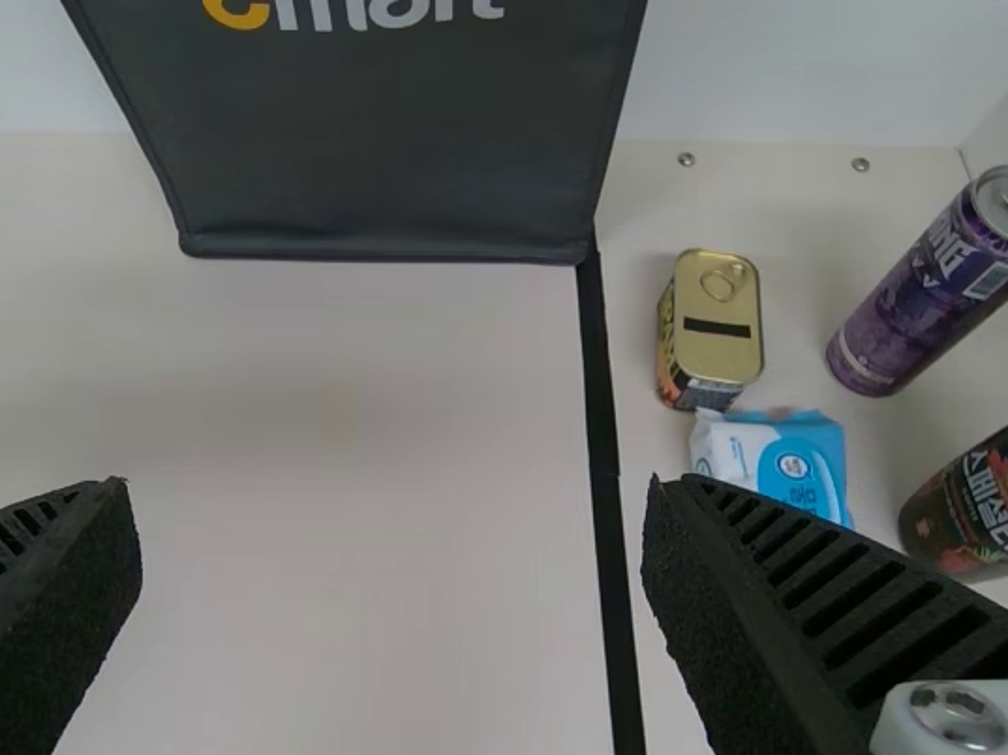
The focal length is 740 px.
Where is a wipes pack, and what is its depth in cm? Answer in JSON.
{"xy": [787, 459], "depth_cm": 42.3}
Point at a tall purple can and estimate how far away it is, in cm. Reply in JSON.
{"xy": [978, 252], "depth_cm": 38.1}
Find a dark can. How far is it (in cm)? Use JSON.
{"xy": [975, 521], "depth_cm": 39.5}
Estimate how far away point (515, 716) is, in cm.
41.2
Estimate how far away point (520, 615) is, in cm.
43.6
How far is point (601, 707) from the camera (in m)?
0.41
